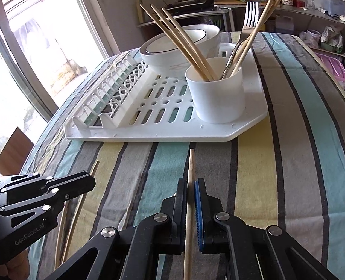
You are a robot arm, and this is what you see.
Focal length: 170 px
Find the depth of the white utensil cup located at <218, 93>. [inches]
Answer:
Approximately 6.5in.
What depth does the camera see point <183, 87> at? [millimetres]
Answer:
Approximately 286mm.
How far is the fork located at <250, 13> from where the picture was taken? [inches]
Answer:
Approximately 5.5in.
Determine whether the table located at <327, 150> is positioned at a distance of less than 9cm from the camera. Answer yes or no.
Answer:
No.
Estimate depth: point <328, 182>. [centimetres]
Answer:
Approximately 11.8cm.
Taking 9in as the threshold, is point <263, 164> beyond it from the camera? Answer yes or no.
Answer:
No.
